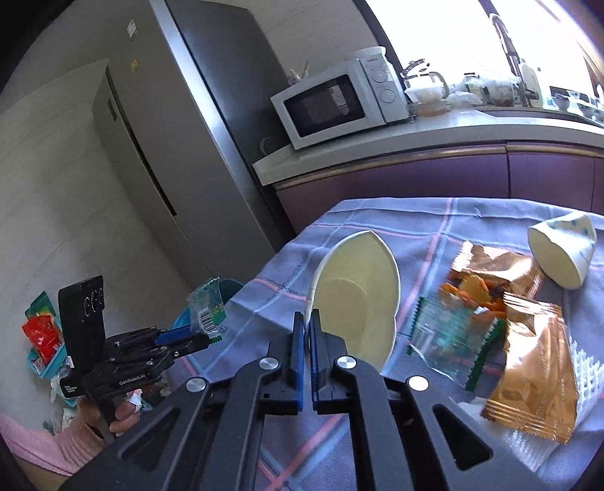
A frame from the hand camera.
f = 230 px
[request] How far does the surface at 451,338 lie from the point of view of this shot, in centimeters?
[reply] 13.8 centimeters
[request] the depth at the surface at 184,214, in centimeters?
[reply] 93.6 centimeters
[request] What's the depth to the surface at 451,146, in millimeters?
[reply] 428 millimeters
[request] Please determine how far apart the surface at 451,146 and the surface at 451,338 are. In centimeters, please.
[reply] 50.8 centimeters
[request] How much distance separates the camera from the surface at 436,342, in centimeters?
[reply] 14.5 centimeters
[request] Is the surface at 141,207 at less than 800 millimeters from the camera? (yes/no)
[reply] no
